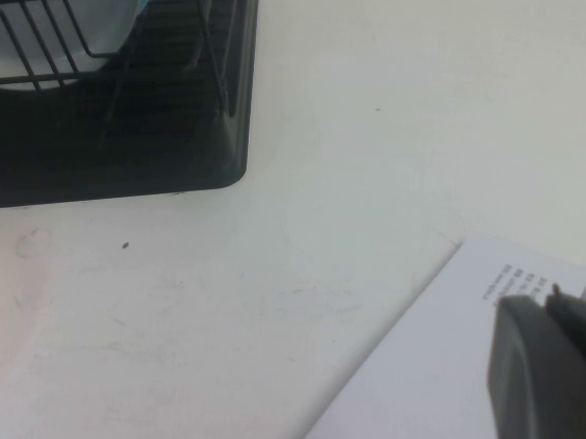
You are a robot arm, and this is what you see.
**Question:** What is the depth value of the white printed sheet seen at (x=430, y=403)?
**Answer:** 23.9 cm

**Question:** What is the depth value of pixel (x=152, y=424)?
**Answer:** 24.6 cm

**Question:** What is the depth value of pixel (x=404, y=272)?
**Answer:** 29.8 cm

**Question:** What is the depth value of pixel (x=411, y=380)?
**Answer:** 24.7 cm

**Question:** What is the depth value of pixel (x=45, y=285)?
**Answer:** 31.5 cm

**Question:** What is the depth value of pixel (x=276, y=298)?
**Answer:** 29.3 cm

